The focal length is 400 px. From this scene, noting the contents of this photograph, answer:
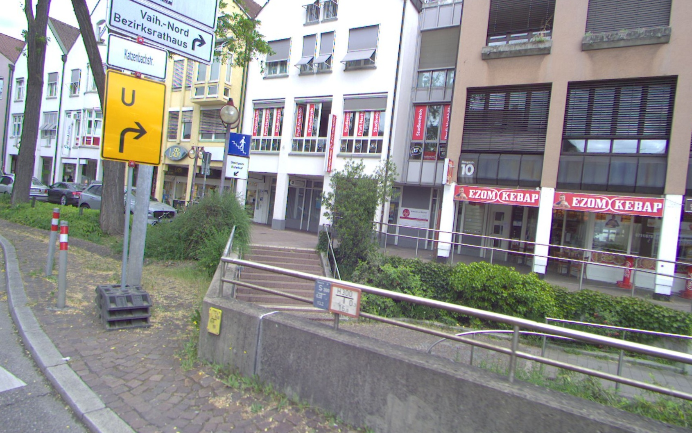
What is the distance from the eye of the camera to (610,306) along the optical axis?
33.9ft

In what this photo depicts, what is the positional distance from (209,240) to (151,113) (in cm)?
390

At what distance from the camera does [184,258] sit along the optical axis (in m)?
7.90

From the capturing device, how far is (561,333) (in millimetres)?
10187

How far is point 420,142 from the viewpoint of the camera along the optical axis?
1974 cm

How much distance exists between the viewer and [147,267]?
743cm

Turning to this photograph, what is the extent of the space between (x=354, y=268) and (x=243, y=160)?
5.17m

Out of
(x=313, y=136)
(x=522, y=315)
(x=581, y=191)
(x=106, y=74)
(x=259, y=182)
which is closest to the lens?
(x=106, y=74)

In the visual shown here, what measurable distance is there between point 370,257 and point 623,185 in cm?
806

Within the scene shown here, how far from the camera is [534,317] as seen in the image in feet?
35.4

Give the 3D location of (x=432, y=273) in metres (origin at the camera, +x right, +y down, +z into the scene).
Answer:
(2.75, 1.74, 12.79)

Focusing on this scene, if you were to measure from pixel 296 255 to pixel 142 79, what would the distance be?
35.5 feet

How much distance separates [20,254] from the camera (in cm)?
738

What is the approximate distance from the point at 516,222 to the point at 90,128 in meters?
31.9

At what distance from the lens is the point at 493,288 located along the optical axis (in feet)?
36.9

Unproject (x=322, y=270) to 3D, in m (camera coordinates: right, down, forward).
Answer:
(-0.85, 1.85, 14.53)

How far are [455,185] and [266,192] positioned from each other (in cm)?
1459

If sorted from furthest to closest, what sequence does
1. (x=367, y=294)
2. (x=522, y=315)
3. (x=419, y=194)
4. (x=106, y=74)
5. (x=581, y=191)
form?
1. (x=419, y=194)
2. (x=581, y=191)
3. (x=367, y=294)
4. (x=522, y=315)
5. (x=106, y=74)

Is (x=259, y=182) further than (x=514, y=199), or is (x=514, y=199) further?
(x=259, y=182)

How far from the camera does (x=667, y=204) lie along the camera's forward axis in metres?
11.8

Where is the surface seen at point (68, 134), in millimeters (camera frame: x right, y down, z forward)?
(-23254, -6596, 34015)

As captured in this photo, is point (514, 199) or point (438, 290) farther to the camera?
point (514, 199)

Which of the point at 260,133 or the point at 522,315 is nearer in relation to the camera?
the point at 522,315
